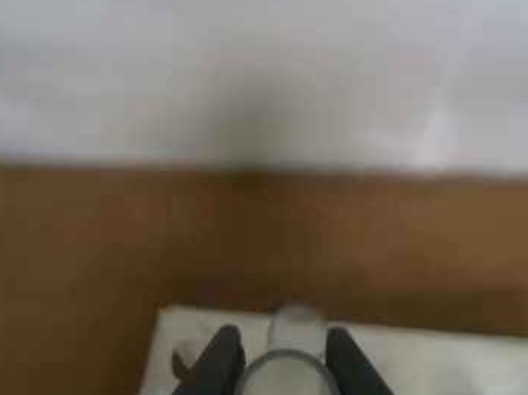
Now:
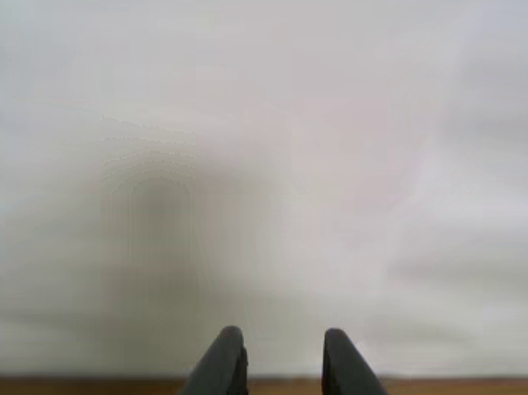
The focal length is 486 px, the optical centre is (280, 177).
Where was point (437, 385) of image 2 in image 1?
out of view
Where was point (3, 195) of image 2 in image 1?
out of view
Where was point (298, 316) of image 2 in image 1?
[338, 72]
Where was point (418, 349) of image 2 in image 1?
out of view
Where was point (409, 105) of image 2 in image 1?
out of view
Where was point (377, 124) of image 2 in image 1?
out of view
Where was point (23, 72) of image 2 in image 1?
out of view
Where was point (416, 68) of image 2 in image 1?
out of view
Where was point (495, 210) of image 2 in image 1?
out of view
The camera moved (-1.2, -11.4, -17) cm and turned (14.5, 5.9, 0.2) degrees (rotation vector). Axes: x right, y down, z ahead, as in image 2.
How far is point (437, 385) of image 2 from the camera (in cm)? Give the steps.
In image 1: out of view, so can't triangulate
Depth by eye: about 48.7 cm
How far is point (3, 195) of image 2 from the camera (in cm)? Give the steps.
In image 1: out of view, so can't triangulate
Depth by eye: about 32.7 cm
